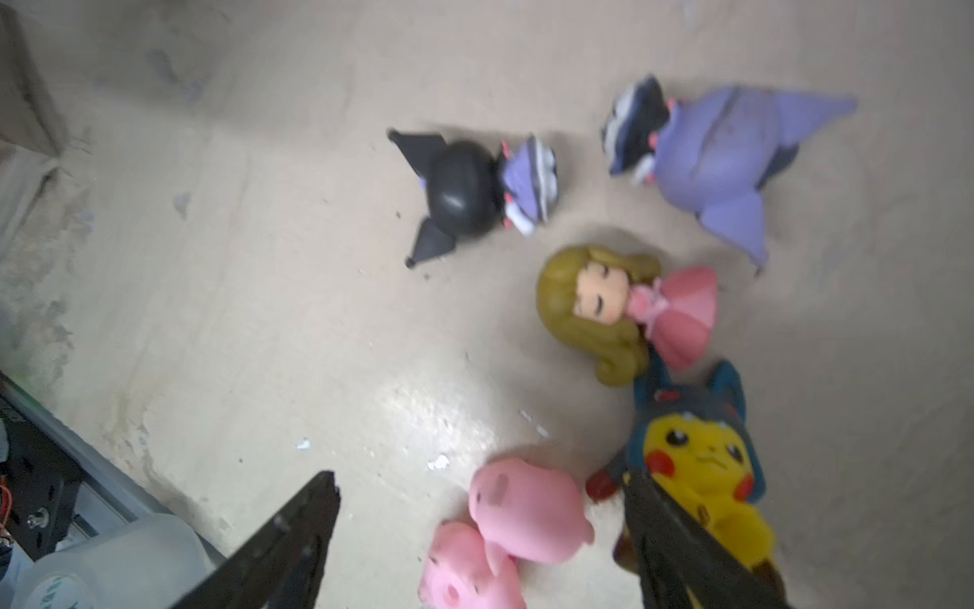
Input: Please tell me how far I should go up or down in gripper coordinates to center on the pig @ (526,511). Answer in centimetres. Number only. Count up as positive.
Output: -3.4
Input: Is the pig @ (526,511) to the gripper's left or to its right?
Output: right
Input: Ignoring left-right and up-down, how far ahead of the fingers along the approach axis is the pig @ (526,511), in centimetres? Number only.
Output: 1.8
